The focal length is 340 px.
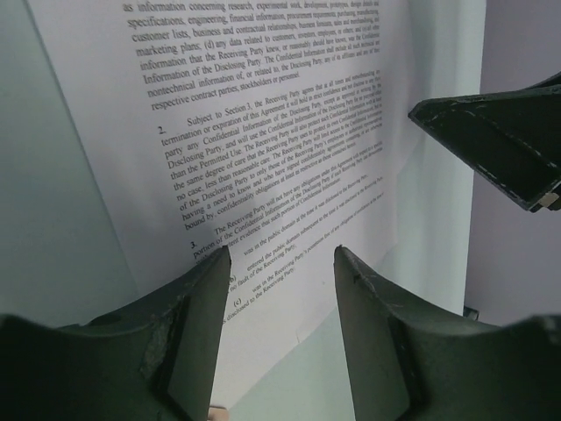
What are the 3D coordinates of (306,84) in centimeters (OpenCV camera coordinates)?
(1.3, -6.5, 17.5)

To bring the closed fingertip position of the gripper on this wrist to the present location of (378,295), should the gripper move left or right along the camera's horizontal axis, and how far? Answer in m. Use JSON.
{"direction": "right", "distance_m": 0.028}

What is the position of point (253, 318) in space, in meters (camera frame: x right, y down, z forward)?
(-0.014, 0.055, 0.176)

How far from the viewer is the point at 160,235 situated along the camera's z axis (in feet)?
0.426

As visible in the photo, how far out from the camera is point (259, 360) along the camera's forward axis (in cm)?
18.5

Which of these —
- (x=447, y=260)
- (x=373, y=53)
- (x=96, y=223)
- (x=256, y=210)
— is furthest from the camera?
(x=447, y=260)

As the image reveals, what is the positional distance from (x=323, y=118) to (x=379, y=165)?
75 mm

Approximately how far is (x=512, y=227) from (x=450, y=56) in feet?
1.015

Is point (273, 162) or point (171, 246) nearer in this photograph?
point (171, 246)

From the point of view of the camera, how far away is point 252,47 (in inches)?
5.71

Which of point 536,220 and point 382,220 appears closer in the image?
point 382,220

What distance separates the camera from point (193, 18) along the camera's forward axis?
123mm

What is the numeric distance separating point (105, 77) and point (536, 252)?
0.587 metres

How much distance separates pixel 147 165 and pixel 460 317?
0.106m

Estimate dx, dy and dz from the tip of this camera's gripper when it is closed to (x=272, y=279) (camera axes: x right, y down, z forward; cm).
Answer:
(-0.3, 1.8, 3.2)

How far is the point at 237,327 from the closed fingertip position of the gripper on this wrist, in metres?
0.047

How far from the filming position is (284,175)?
17.4 cm

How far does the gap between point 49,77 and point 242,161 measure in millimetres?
76

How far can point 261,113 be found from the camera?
6.12 inches

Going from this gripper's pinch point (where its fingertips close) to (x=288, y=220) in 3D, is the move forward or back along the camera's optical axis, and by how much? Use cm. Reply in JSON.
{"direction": "forward", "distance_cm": 3.3}

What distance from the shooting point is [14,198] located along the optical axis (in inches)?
3.71

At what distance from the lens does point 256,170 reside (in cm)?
15.9

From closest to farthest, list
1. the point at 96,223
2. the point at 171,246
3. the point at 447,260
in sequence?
1. the point at 96,223
2. the point at 171,246
3. the point at 447,260

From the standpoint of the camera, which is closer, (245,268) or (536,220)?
(245,268)

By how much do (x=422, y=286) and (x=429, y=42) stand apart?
23.8cm

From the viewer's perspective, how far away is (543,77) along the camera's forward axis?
405mm

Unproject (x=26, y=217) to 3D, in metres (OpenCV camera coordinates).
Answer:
(-0.073, 0.002, 0.097)
